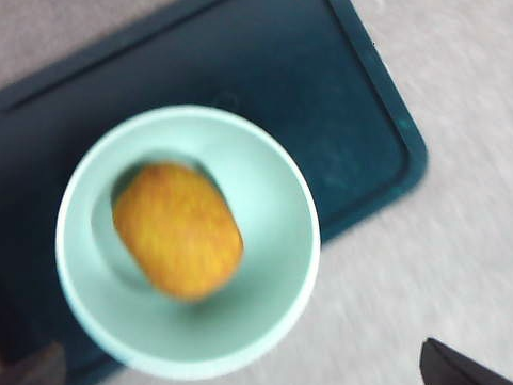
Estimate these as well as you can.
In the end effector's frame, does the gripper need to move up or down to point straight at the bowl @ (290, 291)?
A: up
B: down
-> B
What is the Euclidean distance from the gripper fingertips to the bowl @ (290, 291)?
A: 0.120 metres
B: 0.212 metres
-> A
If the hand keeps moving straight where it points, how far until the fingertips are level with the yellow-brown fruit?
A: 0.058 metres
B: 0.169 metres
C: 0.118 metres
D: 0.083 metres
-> C
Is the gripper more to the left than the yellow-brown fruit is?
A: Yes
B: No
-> B
